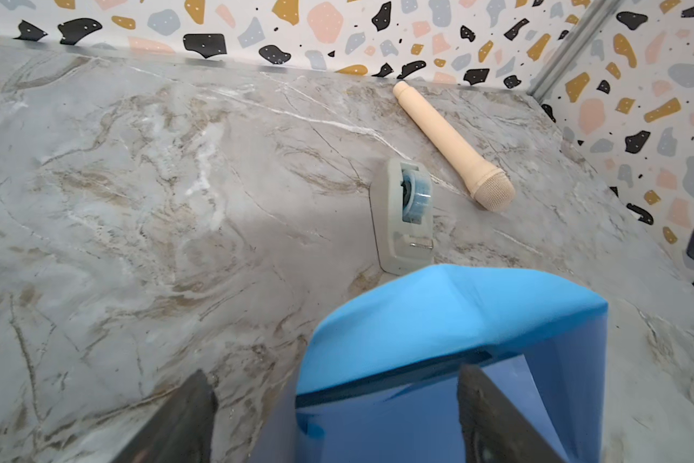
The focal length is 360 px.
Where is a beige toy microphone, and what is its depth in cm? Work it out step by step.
Position in the image: (448, 142)
Edges: (397, 100), (508, 204)
Size in pixels = sqrt((508 - 397)**2 + (204 - 100)**2) = 152 px
Physical size ~ 21.6 cm
Depth = focal length * physical size / size in pixels = 360 * 21.6 / 152 = 51.2 cm
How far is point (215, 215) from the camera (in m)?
0.35
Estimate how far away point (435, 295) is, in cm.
15.1
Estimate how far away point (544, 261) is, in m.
0.45
